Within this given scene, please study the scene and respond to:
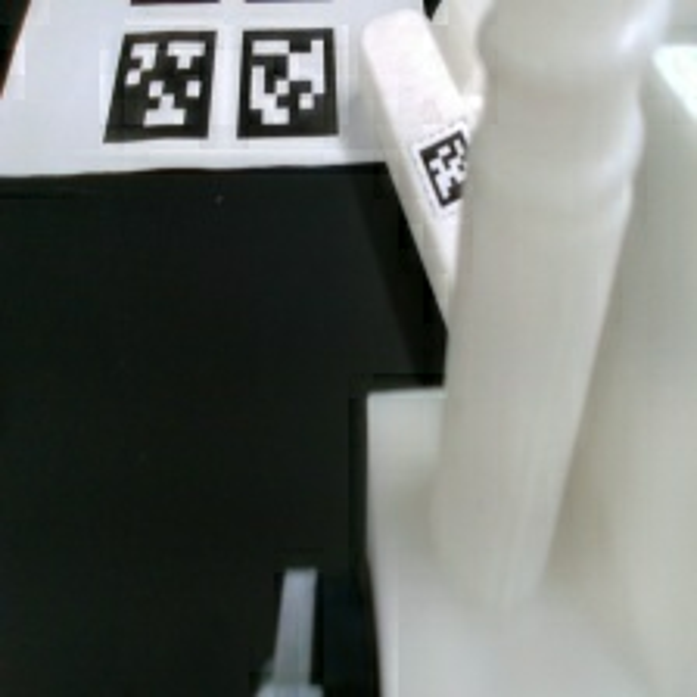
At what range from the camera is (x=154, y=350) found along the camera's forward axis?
189 mm

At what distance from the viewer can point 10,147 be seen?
0.224 meters

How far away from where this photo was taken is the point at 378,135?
0.233m

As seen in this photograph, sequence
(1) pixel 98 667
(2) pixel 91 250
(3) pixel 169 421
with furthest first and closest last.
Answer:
(2) pixel 91 250 > (3) pixel 169 421 > (1) pixel 98 667

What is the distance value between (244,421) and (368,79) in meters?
0.104

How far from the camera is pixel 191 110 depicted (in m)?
0.236

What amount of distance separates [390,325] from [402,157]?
4.0 centimetres

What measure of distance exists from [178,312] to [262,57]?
9.7cm

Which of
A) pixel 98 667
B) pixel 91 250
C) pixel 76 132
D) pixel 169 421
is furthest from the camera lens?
pixel 76 132

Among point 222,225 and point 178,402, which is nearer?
point 178,402

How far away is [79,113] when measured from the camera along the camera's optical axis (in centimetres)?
23.3

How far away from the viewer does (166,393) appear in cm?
18.2

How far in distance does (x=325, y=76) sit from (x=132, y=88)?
0.094 m

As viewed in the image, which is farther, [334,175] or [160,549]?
[334,175]

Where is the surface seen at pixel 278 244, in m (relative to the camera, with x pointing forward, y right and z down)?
(0.209, -0.032, -0.024)

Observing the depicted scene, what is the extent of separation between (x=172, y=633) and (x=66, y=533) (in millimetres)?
43

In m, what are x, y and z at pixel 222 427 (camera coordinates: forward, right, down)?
(0.178, -0.047, 0.017)

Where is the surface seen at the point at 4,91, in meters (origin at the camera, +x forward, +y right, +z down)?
(0.238, -0.169, -0.069)

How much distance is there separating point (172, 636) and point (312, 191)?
11.8cm

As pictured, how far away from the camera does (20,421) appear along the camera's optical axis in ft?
0.579

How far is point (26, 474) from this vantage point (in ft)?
0.557

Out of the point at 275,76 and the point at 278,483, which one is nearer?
the point at 278,483

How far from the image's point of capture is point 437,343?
7.61 inches
